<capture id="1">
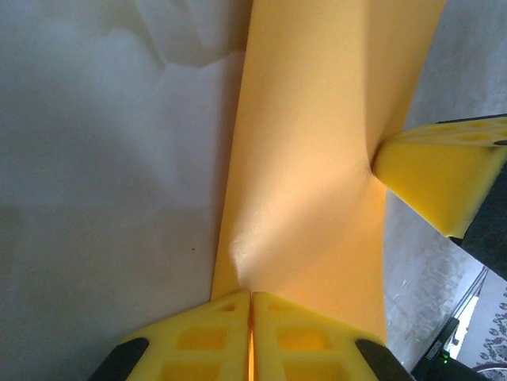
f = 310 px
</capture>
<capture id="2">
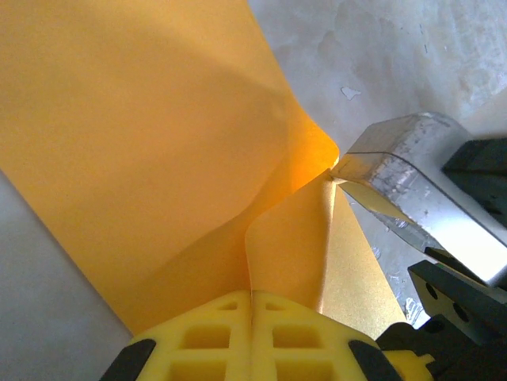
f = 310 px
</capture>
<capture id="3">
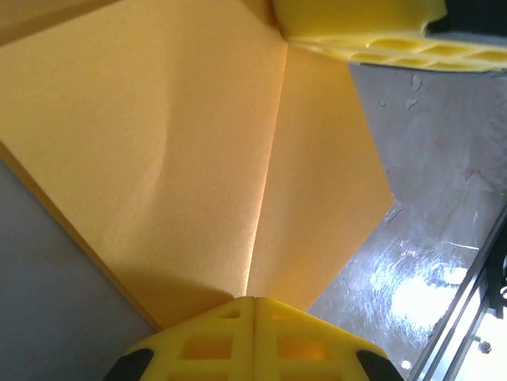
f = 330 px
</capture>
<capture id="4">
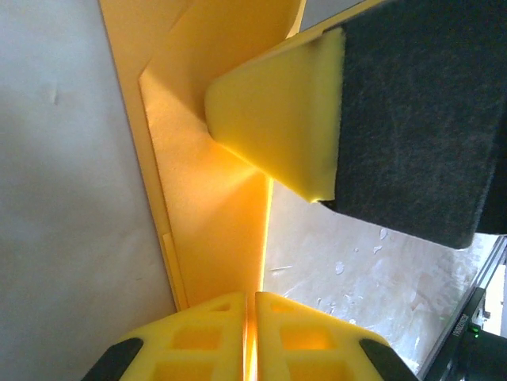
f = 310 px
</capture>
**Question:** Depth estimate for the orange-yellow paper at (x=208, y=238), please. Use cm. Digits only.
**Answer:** 9.1

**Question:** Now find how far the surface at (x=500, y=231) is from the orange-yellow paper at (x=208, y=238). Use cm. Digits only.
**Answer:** 7.5

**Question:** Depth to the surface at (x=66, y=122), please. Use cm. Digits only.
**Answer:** 6.4

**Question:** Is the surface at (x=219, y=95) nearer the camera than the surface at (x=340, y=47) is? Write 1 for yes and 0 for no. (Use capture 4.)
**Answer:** 0

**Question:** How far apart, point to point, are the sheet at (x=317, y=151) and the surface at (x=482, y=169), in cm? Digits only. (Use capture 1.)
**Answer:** 5.1

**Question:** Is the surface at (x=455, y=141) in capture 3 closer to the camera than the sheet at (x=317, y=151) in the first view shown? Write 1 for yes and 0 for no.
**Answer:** 0

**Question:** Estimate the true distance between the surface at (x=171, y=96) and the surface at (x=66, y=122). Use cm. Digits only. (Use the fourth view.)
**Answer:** 2.5

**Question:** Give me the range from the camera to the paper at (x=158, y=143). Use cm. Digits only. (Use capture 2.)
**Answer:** 9.0

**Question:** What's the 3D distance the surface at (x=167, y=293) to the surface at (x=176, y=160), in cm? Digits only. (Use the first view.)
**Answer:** 3.1

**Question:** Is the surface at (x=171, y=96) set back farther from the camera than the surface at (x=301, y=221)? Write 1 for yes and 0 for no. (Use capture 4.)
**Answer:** 0

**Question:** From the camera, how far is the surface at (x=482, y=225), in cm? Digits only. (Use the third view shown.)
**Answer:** 23.8

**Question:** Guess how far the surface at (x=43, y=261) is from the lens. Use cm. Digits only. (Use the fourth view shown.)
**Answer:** 6.4

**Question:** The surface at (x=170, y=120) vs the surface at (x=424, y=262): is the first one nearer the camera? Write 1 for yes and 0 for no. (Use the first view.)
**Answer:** 1

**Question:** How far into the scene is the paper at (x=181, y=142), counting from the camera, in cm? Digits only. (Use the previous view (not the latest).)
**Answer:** 7.3

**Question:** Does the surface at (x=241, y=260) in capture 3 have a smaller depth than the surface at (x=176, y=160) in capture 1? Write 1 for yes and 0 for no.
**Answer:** 0

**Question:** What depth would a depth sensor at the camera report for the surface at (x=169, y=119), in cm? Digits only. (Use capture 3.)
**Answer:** 7.1

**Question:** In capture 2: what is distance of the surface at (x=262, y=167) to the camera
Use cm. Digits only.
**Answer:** 11.2

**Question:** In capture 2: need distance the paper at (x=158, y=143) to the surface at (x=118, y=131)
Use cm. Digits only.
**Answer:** 1.1

